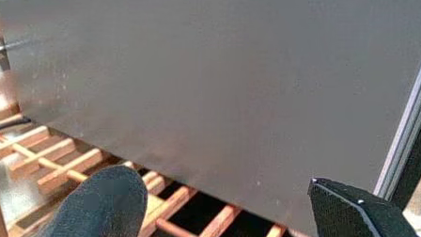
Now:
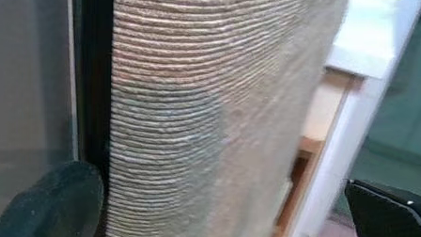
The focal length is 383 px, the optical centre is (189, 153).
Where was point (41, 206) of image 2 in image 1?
on the gripper
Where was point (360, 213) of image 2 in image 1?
on the gripper
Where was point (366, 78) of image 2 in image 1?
out of view
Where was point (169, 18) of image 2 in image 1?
out of view
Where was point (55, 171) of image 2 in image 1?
on the gripper
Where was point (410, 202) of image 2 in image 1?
on the gripper
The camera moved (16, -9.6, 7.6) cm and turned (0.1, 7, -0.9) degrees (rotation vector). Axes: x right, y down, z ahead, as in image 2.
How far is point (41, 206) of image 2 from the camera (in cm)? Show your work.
Same point in image 1: it moves with the camera, so can't triangulate
Depth by eye ≈ 7.2 cm
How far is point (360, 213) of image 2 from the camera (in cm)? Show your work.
Same point in image 1: it moves with the camera, so can't triangulate
Depth by eye ≈ 9.4 cm
